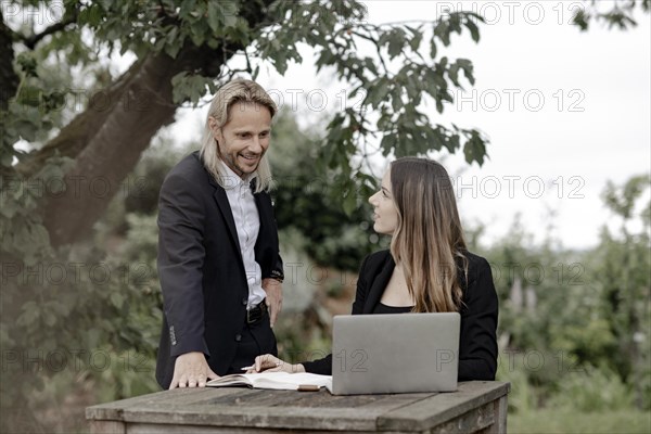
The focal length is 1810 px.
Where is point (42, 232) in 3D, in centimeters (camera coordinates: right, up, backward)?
(-151, -8, -968)

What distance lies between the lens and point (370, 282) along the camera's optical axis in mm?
6481

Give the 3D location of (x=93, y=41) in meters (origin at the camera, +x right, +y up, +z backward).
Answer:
(-1.41, 1.07, -11.06)

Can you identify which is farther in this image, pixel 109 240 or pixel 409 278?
pixel 109 240

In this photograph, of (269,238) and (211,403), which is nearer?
(211,403)

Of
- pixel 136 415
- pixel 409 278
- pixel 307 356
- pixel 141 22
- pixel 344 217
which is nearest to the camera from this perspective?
pixel 136 415

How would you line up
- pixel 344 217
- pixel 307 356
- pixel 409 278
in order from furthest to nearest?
pixel 344 217, pixel 307 356, pixel 409 278

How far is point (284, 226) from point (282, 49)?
12.6 metres

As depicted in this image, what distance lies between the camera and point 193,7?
8.52 metres

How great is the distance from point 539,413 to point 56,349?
6.96 metres

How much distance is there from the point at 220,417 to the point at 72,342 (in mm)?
5717

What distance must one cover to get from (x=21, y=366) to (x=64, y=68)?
12334 millimetres

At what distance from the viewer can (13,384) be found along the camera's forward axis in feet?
33.9

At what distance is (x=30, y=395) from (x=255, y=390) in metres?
6.40

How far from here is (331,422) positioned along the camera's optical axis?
4344 mm

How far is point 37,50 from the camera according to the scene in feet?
46.2

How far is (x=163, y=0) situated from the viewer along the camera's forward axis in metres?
9.66

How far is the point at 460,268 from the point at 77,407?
32.9ft

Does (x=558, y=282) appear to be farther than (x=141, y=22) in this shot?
Yes

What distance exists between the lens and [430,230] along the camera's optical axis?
6.21 m

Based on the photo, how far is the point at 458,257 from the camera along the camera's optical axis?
6211 millimetres

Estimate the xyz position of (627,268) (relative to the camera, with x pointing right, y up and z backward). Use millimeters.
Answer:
(3034, -517, -18217)

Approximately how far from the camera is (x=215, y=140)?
6.63 metres
